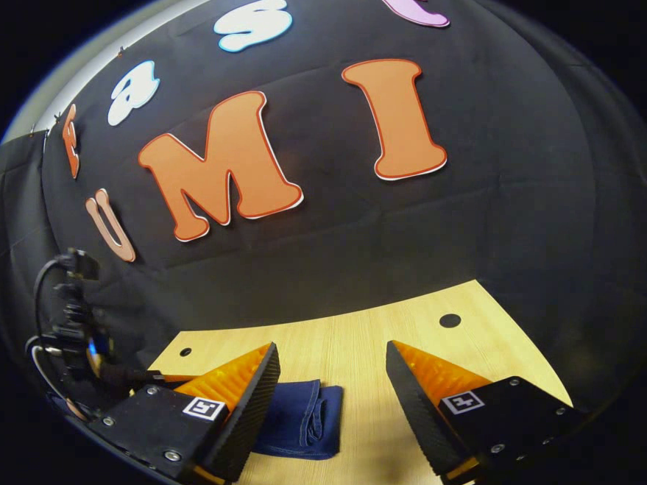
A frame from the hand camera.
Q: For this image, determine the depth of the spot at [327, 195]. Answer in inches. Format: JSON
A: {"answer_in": 20.0}
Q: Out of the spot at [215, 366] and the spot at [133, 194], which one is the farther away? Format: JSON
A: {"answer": "spot at [215, 366]"}
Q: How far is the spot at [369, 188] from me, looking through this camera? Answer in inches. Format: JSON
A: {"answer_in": 19.6}
